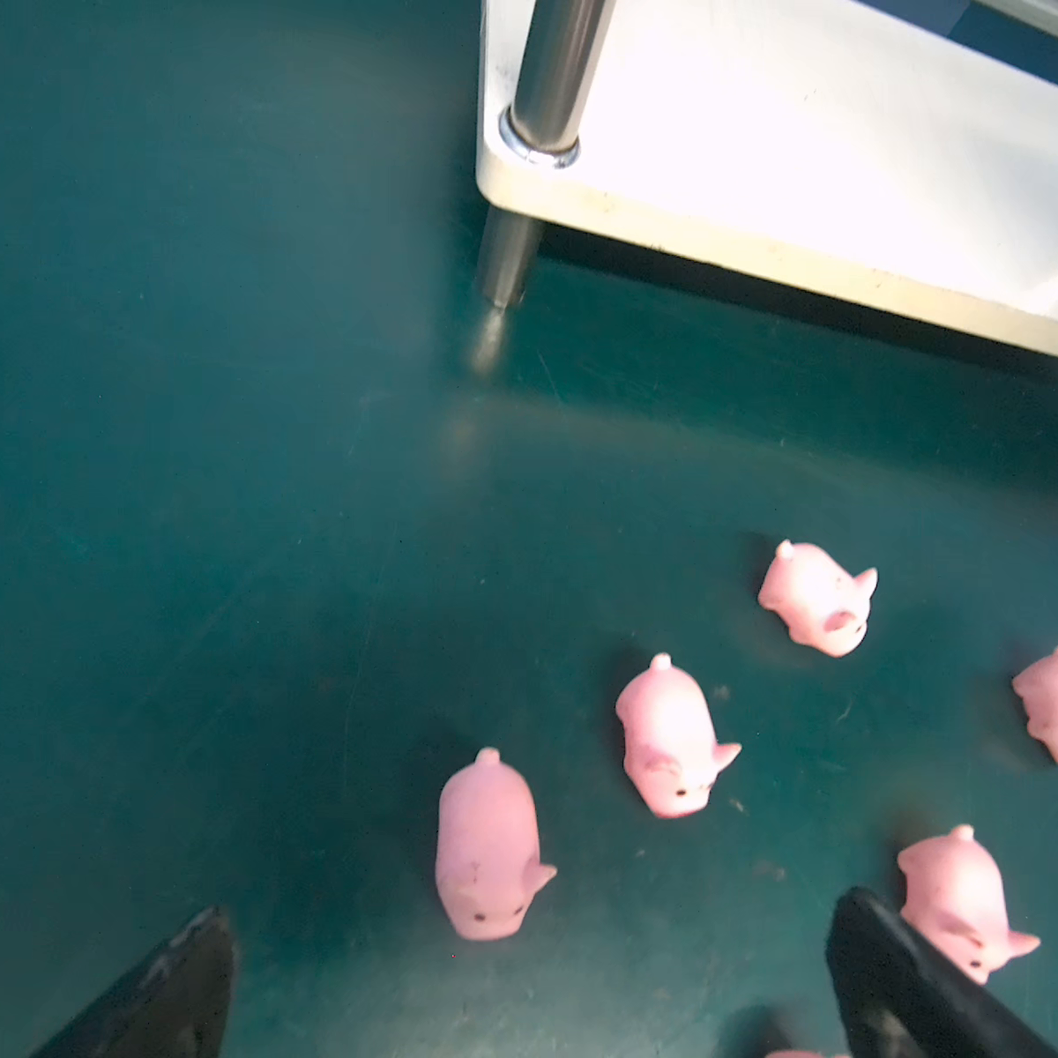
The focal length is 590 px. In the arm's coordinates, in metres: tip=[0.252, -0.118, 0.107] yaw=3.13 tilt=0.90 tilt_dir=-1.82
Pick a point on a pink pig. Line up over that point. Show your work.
Pink pig: pixel (490, 872)
Where the gripper would land: (440, 894)
Error right in the picture ≈ 0.013 m
Error up in the picture ≈ 0.005 m
Picture right, in the arm's axes = (cos(yaw), sin(yaw)) = (cos(3.13), sin(3.13)) = (-1.000, 0.012)
Picture up, in the arm's axes = (-sin(yaw), cos(yaw)) = (-0.012, -1.000)
Move = error right × picture right + error up × picture up = 0.013 × (-1.000, 0.012) + 0.005 × (-0.012, -1.000) = (-0.013, -0.005) m
Target = tip + move = (0.252, -0.118) + (-0.013, -0.005) = (0.239, -0.123) m
Distance to move = √((-0.013)² + (-0.005)²) = 0.014 m
Lined up to begin with (within 0.02 m)? 0.014 < 0.02, so yes
